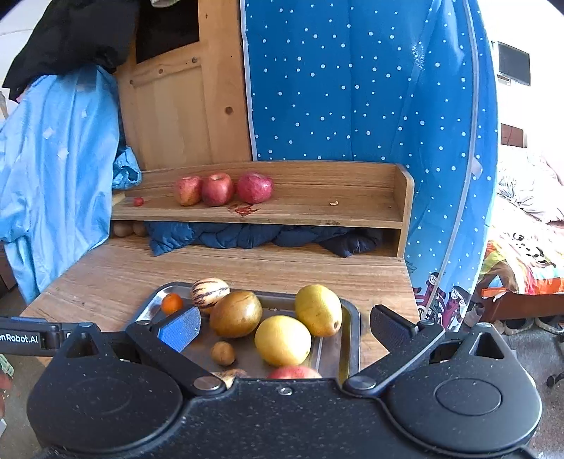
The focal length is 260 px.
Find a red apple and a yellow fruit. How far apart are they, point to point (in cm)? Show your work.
Red apple: at (218, 188), depth ≈ 48.1 cm
Yellow fruit: at (318, 305), depth ≈ 28.3 cm
Difference across the image ≈ 23.6 cm
Depth difference = 48.1 − 28.3 = 19.8 cm
Distance = √(difference across the image² + depth difference²) = √(23.6² + 19.8²) = 30.8 cm
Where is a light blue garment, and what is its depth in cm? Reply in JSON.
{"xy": [63, 191], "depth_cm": 42.4}
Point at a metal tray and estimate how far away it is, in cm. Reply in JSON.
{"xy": [335, 356], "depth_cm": 27.4}
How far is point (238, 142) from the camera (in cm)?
51.0
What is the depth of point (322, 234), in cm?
46.6
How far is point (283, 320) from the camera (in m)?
0.264
